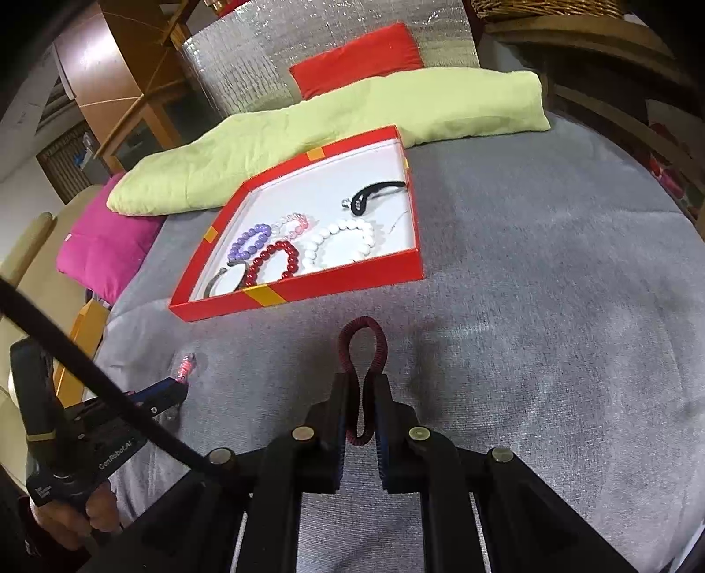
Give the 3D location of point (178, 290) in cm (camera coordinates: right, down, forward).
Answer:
(-20.9, -2.3, 26.6)

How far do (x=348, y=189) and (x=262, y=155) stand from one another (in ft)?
0.685

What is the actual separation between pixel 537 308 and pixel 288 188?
34.9 cm

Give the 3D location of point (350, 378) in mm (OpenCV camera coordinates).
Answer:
(-3, 31, 122)

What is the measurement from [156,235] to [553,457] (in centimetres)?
75.3

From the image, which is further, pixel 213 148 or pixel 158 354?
pixel 213 148

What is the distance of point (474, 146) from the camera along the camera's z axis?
0.982 feet

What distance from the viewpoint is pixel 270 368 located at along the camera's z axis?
18.8 centimetres

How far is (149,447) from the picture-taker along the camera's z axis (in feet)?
0.601

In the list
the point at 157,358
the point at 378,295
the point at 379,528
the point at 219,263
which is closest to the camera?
the point at 379,528

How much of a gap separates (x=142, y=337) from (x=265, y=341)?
0.248m

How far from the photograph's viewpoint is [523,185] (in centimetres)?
22.4

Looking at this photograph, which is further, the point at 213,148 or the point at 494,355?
the point at 213,148

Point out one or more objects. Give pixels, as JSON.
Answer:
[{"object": "silver sheet", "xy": [247, 57]}]

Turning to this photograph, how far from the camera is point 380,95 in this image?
1.114ft

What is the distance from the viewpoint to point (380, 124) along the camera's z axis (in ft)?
1.077

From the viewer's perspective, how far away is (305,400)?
16.4 cm

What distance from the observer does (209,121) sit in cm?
77.8
